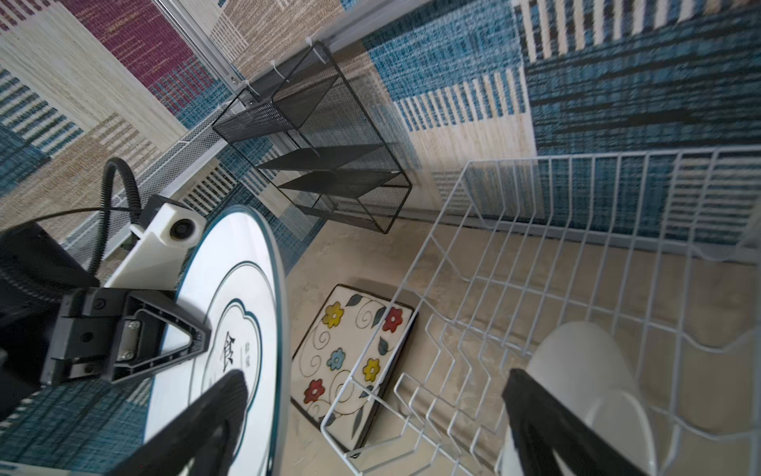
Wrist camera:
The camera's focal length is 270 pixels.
[request] how much further forward from fingertips to the top round plate at column 231, row 291
Round it.
[reply] ~0.09 metres.
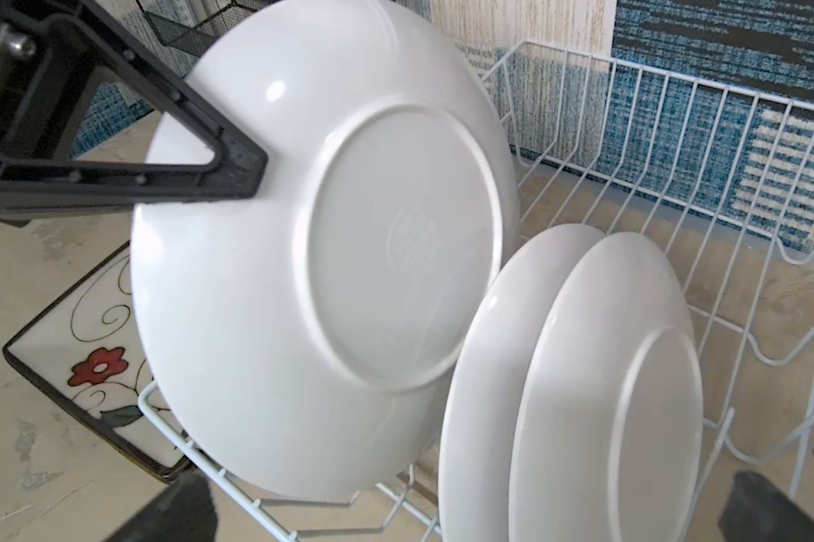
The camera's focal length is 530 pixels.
[request] how much further forward from fingertips to the round white plate at column 491, row 367
Round it.
[reply] ~0.11 metres.
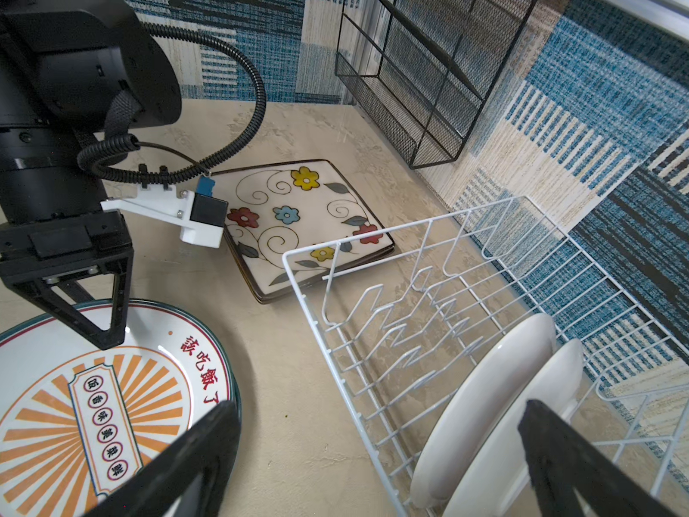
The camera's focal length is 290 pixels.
[request] how much further forward from fingertips to the square flowered plate at column 297, row 205
Round it.
[reply] ~0.37 metres.
